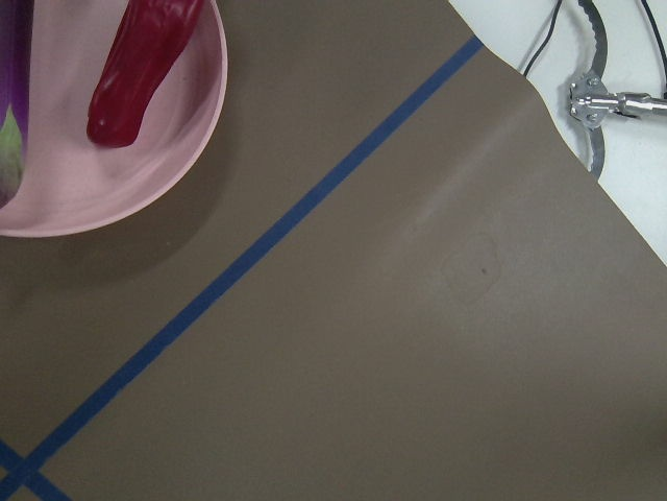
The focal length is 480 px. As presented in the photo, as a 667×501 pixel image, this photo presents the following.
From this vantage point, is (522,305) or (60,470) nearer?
(60,470)

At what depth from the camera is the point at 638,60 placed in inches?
20.16

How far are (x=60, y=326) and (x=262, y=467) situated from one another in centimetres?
14.8

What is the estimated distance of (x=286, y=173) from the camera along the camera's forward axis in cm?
31.4

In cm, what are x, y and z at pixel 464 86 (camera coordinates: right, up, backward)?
(9.3, 11.9, -34.5)

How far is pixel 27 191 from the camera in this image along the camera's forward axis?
27.1cm

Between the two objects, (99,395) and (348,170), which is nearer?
(99,395)

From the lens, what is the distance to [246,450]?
0.991ft

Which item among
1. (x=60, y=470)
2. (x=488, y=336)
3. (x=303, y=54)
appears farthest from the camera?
(x=488, y=336)

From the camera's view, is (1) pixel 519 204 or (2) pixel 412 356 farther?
(1) pixel 519 204

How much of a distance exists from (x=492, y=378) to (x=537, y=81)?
31.0 centimetres

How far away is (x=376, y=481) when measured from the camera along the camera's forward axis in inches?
12.63

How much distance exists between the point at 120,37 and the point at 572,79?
43.4 cm

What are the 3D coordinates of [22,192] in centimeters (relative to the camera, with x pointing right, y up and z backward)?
(-17.4, 3.3, -26.9)

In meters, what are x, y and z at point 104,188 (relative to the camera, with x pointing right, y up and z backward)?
(-0.133, 0.037, -0.281)

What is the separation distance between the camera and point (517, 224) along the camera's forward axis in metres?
0.35

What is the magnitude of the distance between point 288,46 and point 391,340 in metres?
0.21

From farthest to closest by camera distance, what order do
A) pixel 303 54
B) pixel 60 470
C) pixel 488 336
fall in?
pixel 488 336 > pixel 303 54 > pixel 60 470

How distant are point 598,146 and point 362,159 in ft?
1.00

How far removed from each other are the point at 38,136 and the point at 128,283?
0.320 feet

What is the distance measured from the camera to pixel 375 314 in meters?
0.32

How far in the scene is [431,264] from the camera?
13.18 inches

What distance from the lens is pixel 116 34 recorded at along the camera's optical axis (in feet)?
0.86
